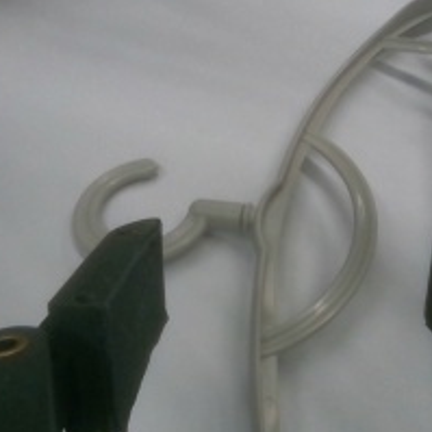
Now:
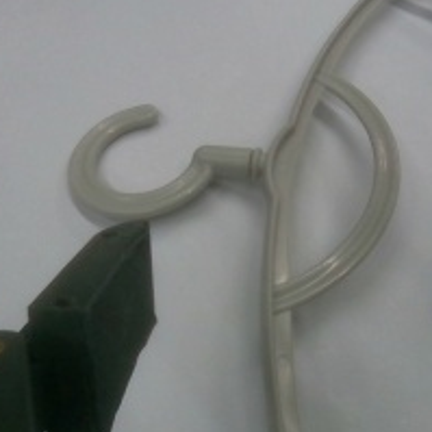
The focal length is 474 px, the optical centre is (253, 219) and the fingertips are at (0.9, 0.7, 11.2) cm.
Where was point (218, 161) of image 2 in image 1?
[211, 214]
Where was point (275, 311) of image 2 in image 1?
[262, 355]
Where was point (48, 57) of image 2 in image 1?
[56, 111]
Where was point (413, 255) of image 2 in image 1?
[391, 298]
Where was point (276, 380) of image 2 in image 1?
[262, 422]
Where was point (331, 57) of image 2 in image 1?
[317, 117]
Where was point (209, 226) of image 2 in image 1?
[203, 275]
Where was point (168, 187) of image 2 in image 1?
[166, 237]
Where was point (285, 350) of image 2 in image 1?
[271, 392]
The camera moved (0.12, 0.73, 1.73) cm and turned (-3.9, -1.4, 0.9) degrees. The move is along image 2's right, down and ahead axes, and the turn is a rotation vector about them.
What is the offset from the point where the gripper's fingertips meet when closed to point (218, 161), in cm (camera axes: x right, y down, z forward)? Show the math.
In image 1: (211, 214)
Lens distortion: small
Without the rotation = (211, 214) rotated by (3.9, 1.4, -0.9) degrees = (222, 182)
Disparity in y = 182 - 161 = 21 px
Pixels from centre = 182 - 219 = -37 px
Depth = (focal length * move down - pixels from centre * move ahead) / disparity = (474 * 0.73 - (-37) * 1.73) / 21 = (346.02 - (-64.01)) / 21 = 410.03 / 21 = 19.5 cm
Right of the camera = (x - centre x) * depth / focal length = (218 - 253) * 19.5 / 474 = -1.4 cm
Down from the camera = (y - centre y) * depth / focal length = (161 - 219) * 19.5 / 474 = -2.4 cm
From the fingertips = (right, down, depth) - fingertips = (-1.4, -2.4, 19.5) - (0.9, 0.7, 11.2) = (-2.3, -3.1, 8.3) cm
Between the fingers? no
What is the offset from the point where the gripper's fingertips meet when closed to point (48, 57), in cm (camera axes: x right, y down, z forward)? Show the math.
In image 1: (56, 111)
Lens distortion: small
Without the rotation = (56, 111) rotated by (3.9, 1.4, -0.9) degrees = (64, 81)
Disparity in y = 81 - 57 = 24 px
Pixels from centre = 81 - 219 = -138 px
Depth = (focal length * move down - pixels from centre * move ahead) / disparity = (474 * 0.73 - (-138) * 1.73) / 24 = (346.02 - (-238.74)) / 24 = 584.76 / 24 = 24.4 cm
Right of the camera = (x - centre x) * depth / focal length = (48 - 253) * 24.4 / 474 = -10.6 cm
Down from the camera = (y - centre y) * depth / focal length = (57 - 219) * 24.4 / 474 = -8.3 cm
From the fingertips = (right, down, depth) - fingertips = (-10.6, -8.3, 24.4) - (0.9, 0.7, 11.2) = (-11.5, -9.0, 13.2) cm
Between the fingers? no
